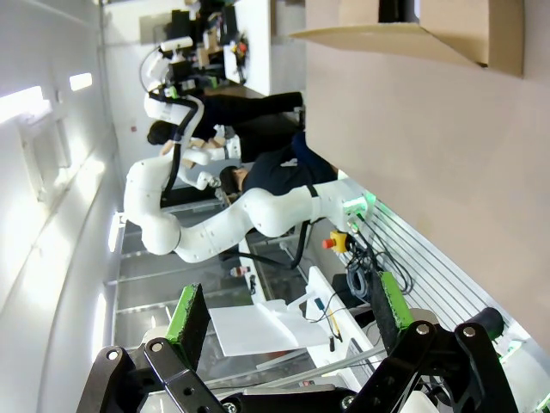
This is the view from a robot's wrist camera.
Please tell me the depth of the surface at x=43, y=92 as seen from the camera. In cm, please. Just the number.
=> 227.4
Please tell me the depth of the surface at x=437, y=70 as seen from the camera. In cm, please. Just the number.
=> 45.9
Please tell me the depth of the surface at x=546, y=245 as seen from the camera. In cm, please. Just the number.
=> 32.1
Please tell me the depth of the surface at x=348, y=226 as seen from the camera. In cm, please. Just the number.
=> 103.9
